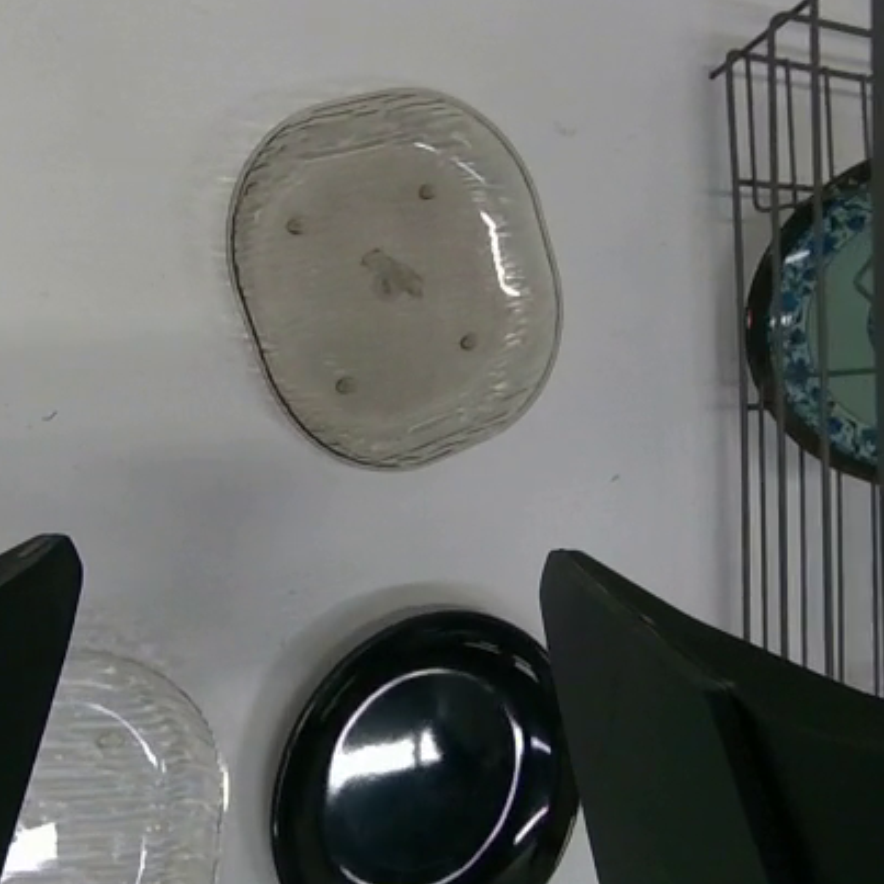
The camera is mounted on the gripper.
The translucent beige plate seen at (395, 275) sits twenty-three centimetres from the gripper's fingertips.
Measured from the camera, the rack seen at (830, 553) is forty-eight centimetres away.
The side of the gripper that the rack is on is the right.
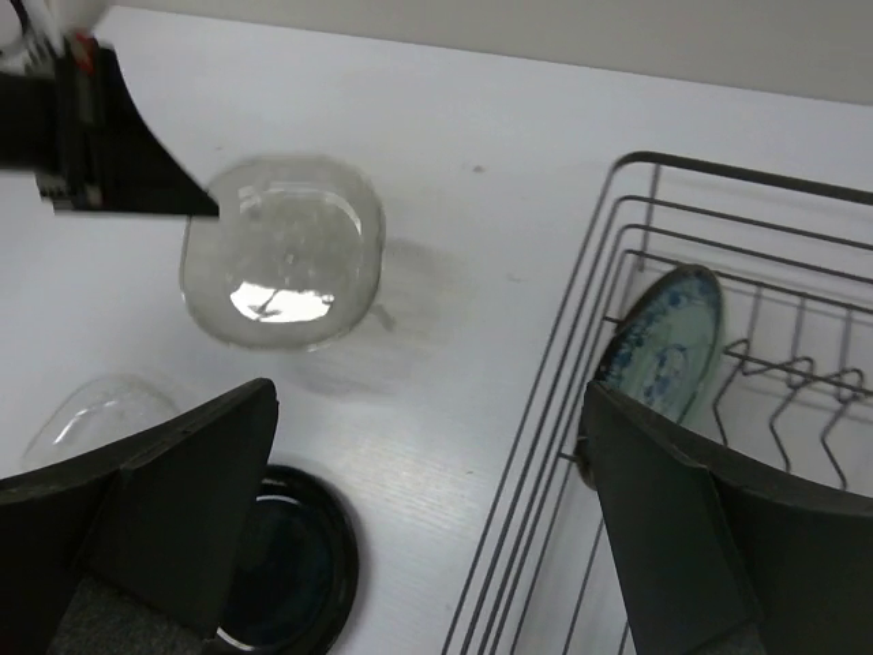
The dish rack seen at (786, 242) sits forty centimetres from the gripper's fingertips.
